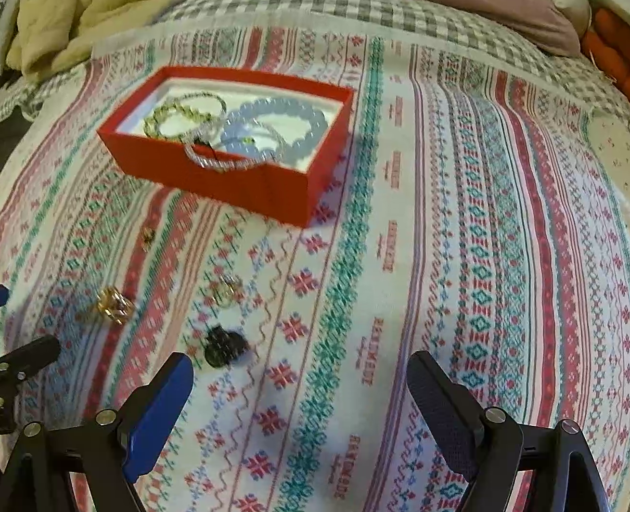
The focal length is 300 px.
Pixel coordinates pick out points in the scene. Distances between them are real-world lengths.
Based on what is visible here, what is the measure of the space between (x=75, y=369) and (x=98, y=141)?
0.227m

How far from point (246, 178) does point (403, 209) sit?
0.109 meters

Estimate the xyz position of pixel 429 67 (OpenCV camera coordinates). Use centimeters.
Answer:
(13.6, -22.3, 27.9)

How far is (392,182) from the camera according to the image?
21.3cm

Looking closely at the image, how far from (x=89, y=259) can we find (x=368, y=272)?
20.9 cm

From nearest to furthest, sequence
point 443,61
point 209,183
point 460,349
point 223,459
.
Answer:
point 223,459 → point 460,349 → point 209,183 → point 443,61

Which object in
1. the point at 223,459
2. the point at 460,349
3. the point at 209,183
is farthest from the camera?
the point at 209,183

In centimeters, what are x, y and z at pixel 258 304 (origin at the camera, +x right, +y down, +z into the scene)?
(-3.4, 2.9, 17.6)

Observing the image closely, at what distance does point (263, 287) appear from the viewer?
18.0 cm

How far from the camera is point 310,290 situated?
17.7 centimetres

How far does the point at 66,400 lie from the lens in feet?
0.448

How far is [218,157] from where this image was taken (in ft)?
0.511

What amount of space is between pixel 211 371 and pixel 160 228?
0.109m

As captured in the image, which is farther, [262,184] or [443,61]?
[443,61]

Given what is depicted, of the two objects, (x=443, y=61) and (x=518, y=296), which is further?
(x=443, y=61)

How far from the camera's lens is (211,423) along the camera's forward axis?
0.142 m

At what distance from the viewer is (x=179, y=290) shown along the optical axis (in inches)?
6.98

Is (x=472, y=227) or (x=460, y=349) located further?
(x=472, y=227)

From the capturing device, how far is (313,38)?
0.282m

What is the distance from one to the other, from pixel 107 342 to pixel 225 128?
0.169 m

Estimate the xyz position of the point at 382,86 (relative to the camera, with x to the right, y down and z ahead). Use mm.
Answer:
(68, -167, 253)

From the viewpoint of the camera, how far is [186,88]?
0.213 meters

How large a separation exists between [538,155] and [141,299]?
376mm
